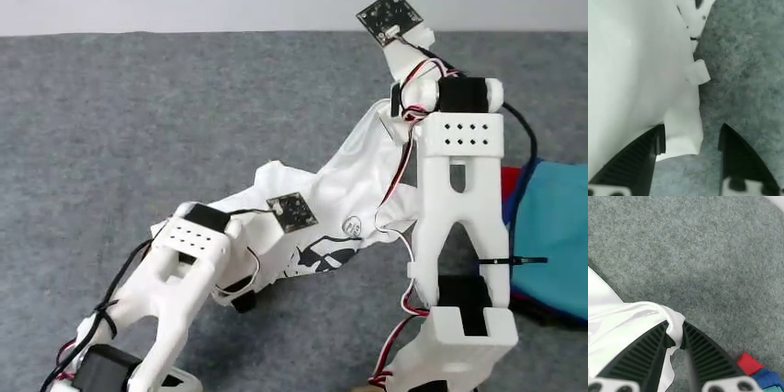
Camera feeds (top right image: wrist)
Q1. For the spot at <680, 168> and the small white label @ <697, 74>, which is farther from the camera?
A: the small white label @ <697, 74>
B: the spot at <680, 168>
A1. B

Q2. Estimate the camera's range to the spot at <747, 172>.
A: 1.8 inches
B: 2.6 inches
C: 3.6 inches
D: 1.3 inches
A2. C

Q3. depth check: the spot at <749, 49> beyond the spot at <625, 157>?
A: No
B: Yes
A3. B

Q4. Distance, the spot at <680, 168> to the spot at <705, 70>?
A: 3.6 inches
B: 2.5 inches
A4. A

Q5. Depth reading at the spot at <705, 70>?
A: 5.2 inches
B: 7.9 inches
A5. A

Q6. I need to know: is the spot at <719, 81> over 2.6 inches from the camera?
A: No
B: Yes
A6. B

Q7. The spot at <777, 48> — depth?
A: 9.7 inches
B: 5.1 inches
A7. B

